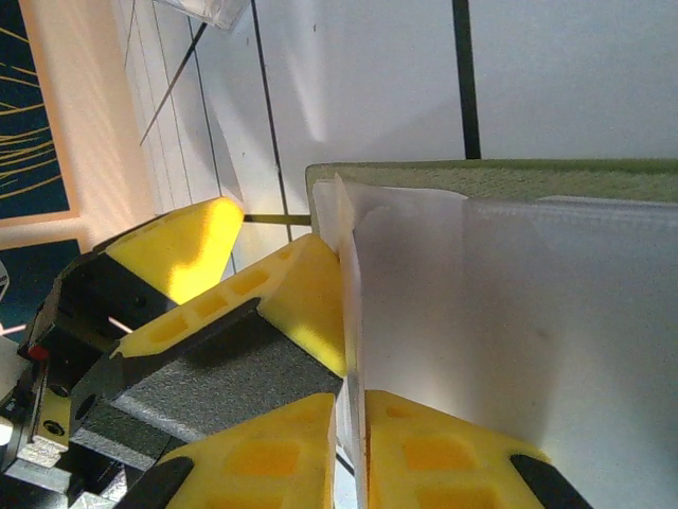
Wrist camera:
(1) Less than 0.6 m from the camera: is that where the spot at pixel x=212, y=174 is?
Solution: yes
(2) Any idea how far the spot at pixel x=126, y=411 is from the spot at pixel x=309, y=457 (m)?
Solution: 0.05 m
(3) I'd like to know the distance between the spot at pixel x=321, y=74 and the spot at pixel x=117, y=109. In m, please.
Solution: 0.65 m
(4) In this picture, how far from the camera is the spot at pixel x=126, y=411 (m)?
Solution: 0.09 m
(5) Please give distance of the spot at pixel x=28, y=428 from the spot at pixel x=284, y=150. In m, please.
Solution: 0.12 m
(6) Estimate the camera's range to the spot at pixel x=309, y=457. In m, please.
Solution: 0.06 m
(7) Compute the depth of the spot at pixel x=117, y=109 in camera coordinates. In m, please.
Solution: 0.64 m
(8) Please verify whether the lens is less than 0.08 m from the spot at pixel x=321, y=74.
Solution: no
